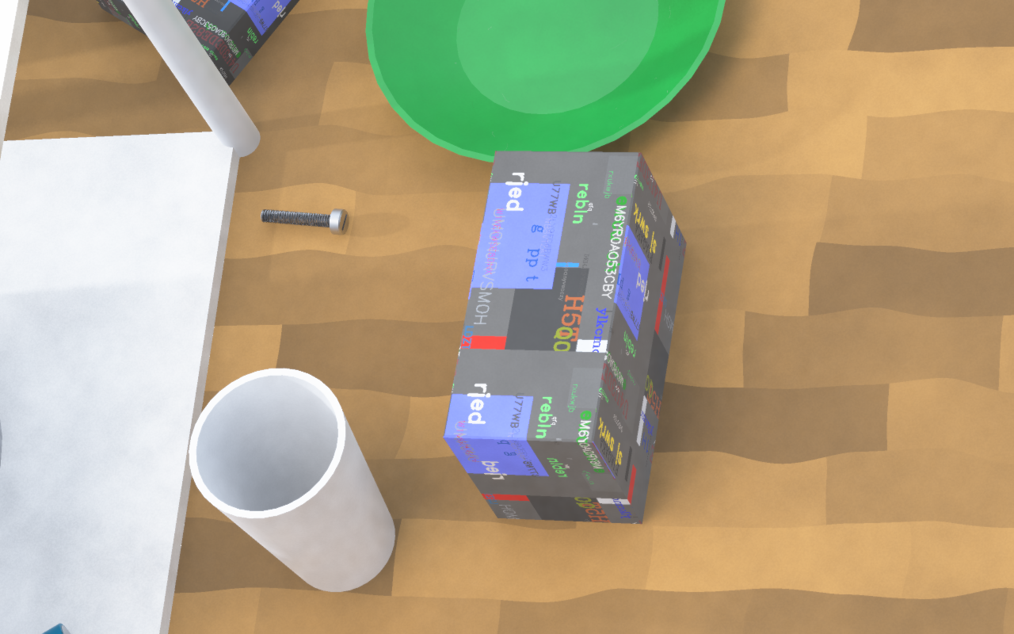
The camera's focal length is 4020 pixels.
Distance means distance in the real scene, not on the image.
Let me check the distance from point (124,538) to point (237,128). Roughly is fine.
0.2m
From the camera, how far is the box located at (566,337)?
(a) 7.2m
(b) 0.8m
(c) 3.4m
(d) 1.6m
(d)
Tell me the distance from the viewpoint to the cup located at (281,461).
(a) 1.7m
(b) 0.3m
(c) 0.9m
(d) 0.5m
(a)
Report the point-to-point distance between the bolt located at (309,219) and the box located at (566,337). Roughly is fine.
0.2m
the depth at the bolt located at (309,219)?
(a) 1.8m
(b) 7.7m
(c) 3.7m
(a)
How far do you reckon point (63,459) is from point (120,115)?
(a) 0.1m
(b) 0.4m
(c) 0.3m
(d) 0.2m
(d)
